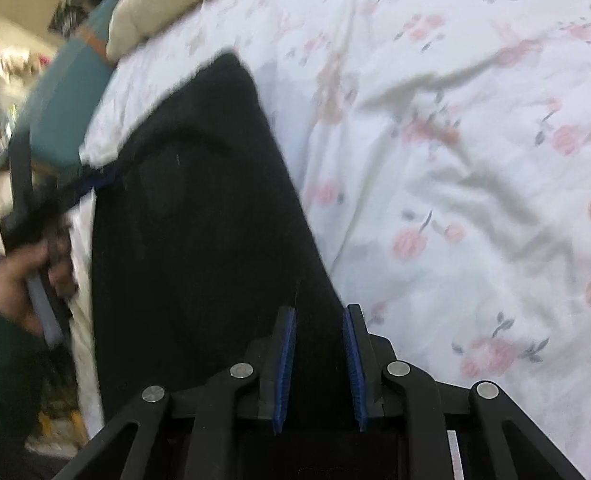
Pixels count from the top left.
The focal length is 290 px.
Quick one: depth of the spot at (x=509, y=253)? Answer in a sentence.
It's roughly 5 inches from the lens.
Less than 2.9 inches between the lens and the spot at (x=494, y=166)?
nope
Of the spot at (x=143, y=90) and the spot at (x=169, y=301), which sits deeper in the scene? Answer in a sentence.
The spot at (x=143, y=90) is the farther one.
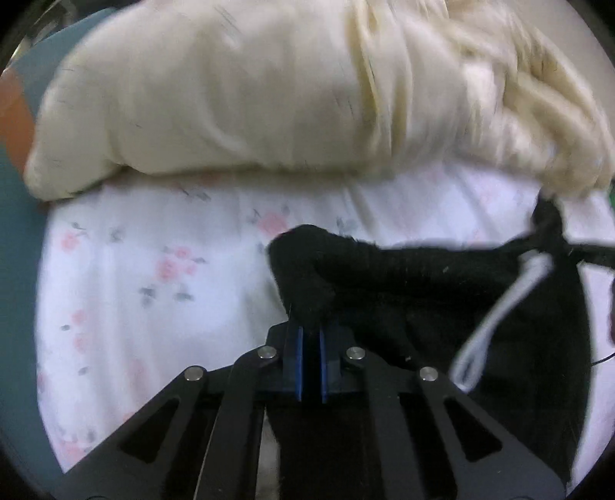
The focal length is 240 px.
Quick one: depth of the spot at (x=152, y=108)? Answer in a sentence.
It's roughly 4 inches from the lens.
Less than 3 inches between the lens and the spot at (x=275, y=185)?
nope
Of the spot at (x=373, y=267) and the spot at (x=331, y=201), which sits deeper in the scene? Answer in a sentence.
The spot at (x=331, y=201) is the farther one.
